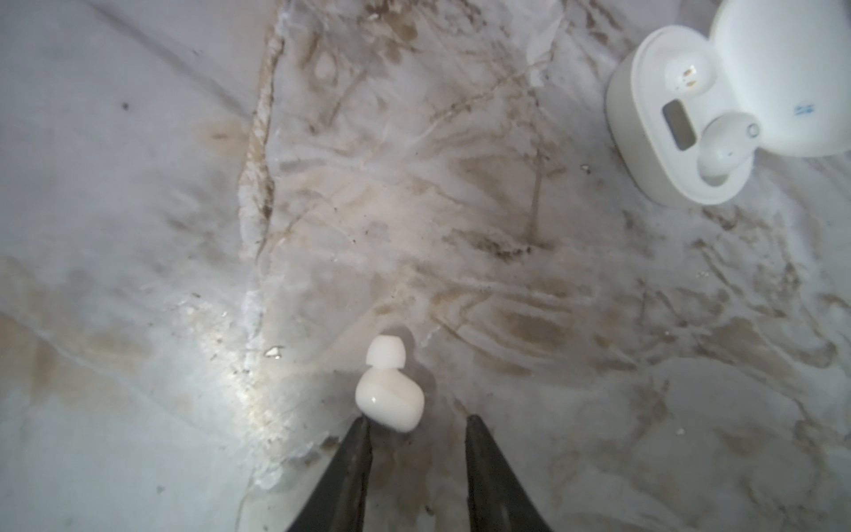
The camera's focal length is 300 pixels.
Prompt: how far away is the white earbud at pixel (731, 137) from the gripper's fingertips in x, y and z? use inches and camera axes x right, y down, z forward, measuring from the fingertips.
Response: (4.0, -3.5, 0.1)

